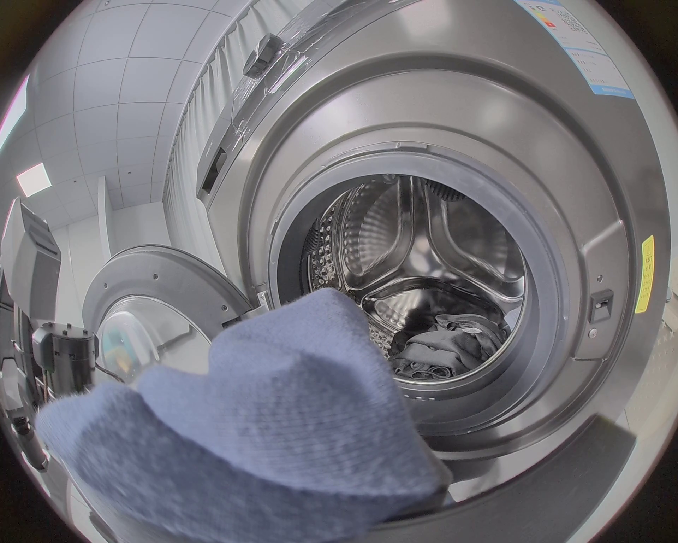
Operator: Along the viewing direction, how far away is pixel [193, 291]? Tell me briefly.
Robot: Close to 24.0cm.
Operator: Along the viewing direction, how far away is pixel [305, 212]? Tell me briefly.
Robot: Close to 19.1cm.
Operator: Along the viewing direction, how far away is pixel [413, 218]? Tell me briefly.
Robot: Close to 38.1cm.
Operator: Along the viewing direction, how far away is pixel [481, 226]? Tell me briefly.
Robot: Close to 32.0cm.
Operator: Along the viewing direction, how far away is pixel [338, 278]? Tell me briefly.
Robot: Close to 55.8cm.
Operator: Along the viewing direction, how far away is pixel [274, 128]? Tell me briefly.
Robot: Close to 16.3cm.
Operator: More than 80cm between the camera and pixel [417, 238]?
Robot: no
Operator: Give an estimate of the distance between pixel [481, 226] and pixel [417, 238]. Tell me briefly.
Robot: Straight line: 14.3cm.
